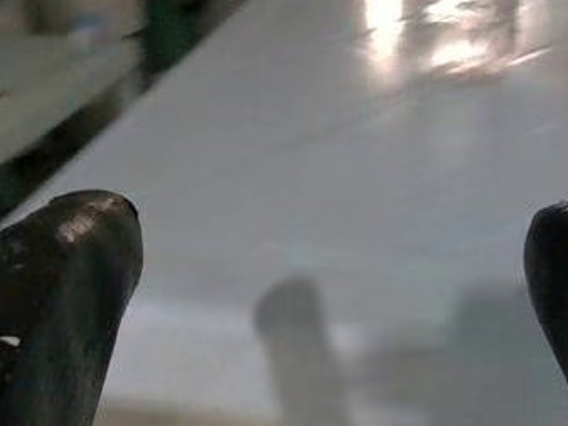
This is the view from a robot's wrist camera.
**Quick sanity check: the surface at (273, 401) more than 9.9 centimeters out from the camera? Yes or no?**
Yes

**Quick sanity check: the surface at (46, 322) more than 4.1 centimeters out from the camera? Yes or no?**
Yes

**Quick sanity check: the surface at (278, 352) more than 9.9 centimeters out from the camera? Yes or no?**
Yes

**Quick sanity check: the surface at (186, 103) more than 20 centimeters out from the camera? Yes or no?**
Yes

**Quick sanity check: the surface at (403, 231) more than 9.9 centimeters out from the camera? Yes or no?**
Yes

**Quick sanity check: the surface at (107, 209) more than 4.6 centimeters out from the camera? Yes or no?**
Yes

